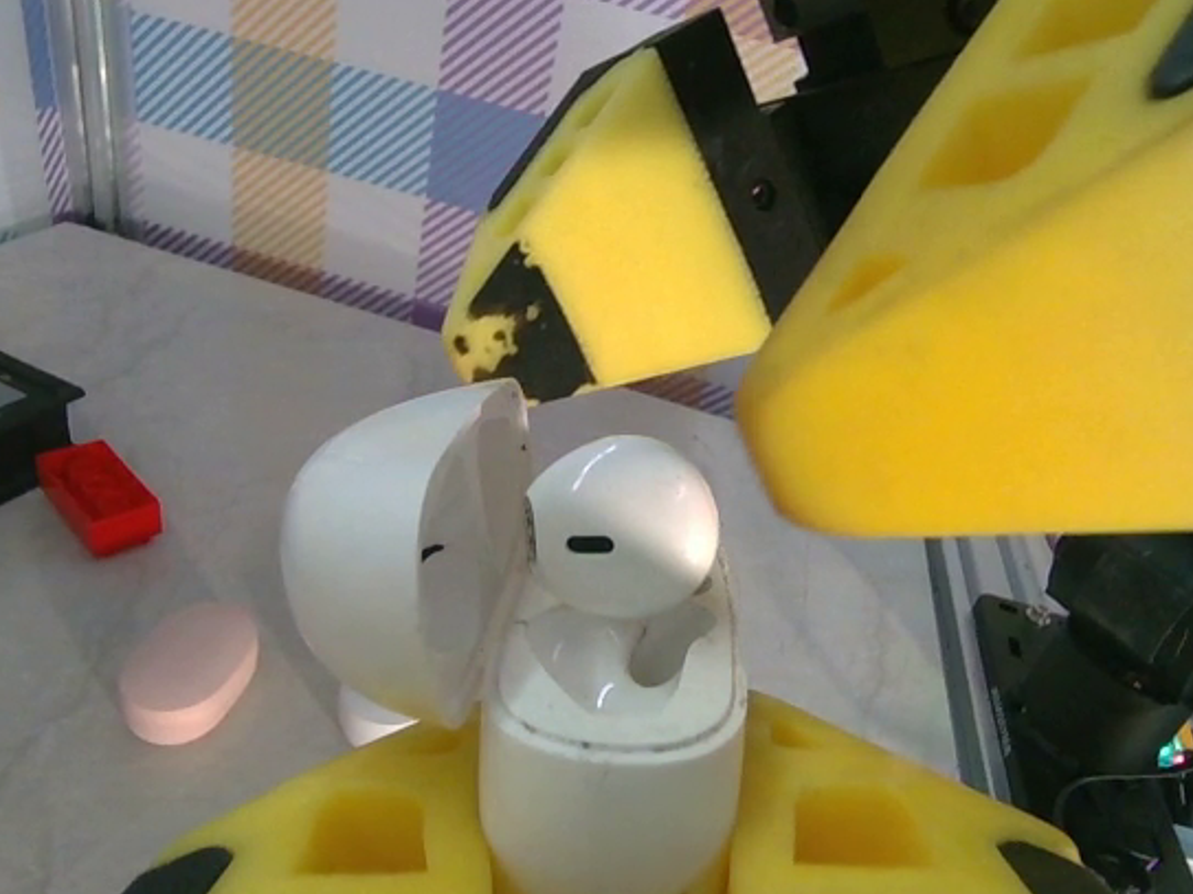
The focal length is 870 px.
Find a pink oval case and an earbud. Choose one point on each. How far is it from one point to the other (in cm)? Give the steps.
Pink oval case: pixel (187, 673), depth ≈ 33.1 cm
Earbud: pixel (622, 508), depth ≈ 6.9 cm
Difference in the image plane ≈ 18.4 cm
Depth difference = 33.1 - 6.9 = 26.2 cm
Distance = √(difference in the image plane² + depth difference²) = √(18.4² + 26.2²) = 32.0 cm
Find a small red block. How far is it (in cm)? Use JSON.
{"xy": [95, 490], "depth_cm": 40.6}
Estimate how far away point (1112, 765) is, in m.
0.387
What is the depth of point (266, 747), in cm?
33.7
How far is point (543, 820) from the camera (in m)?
0.058
